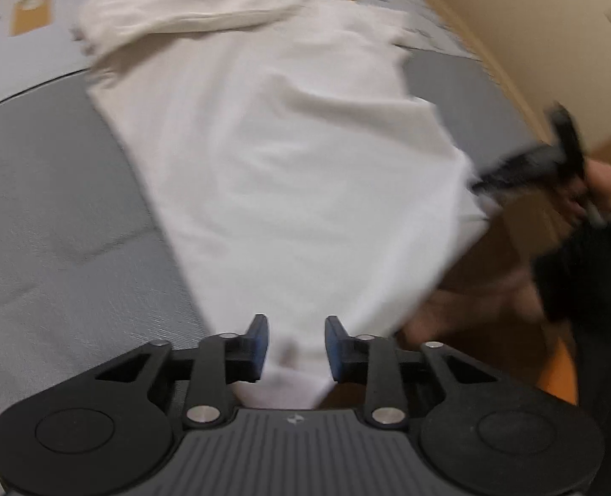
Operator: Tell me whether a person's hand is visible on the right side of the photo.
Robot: Yes, it is
Operator: Compare the depth of the white shirt at [273, 167] and the grey bed at [52, 201]; which is closer to the camera? Answer in a sentence.
Robot: The grey bed is closer to the camera.
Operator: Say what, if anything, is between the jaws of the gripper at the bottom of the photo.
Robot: Part of the white fabric
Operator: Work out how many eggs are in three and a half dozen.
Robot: Three and a half dozen is 42 eggs.
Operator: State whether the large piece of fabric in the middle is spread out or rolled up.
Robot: Mostly spread out
